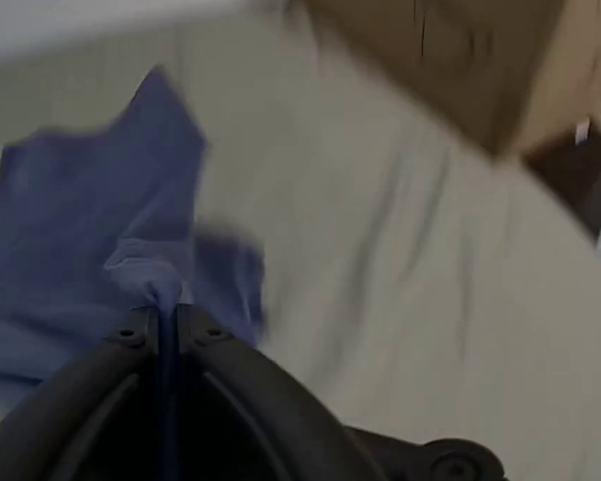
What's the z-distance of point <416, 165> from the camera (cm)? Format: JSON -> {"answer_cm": 46.9}
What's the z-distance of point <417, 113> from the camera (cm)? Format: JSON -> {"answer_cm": 53.8}
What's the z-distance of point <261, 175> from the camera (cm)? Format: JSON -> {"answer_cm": 42.8}
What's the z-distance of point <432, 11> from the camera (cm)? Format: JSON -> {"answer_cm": 47.6}
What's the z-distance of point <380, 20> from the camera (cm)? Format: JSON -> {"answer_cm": 57.5}
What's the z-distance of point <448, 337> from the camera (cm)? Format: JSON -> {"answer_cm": 34.1}
